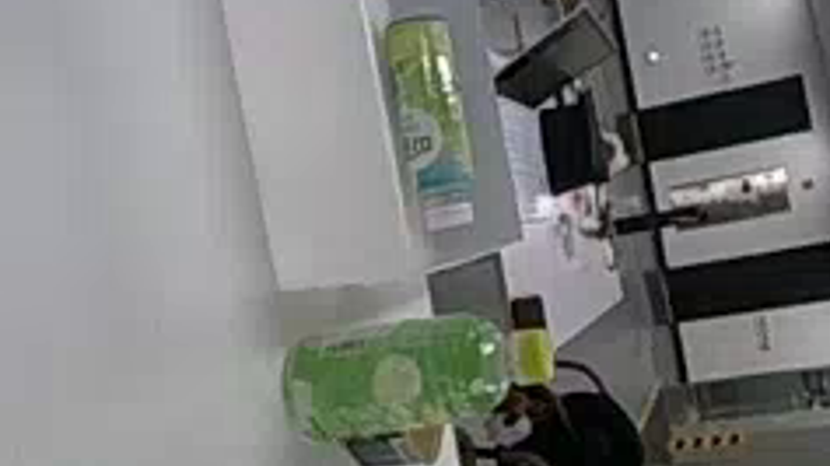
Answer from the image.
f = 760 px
**Wider than 20 mm? I mean the bottle at pixel (383, 380). Yes or no?**
yes

**What is the maximum extent of the bottle at pixel (383, 380)? Tell me briefly.**
Somewhere around 143 mm.

